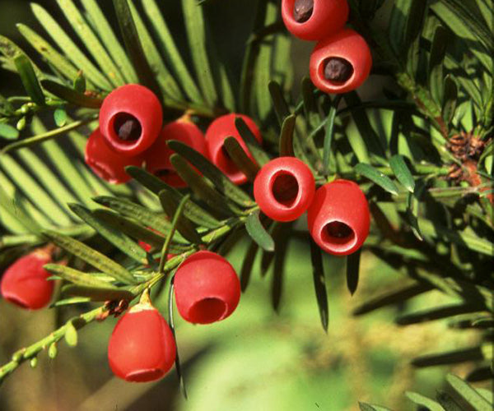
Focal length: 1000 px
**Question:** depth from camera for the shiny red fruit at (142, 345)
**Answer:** Approx. 14.5 cm

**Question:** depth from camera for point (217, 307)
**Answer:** Approx. 15.2 cm

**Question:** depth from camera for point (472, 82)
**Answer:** Approx. 17.0 cm

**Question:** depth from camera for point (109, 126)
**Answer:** Approx. 16.2 cm

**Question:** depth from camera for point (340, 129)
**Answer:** Approx. 18.0 cm

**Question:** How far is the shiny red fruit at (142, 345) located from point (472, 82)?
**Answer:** Approx. 7.2 cm

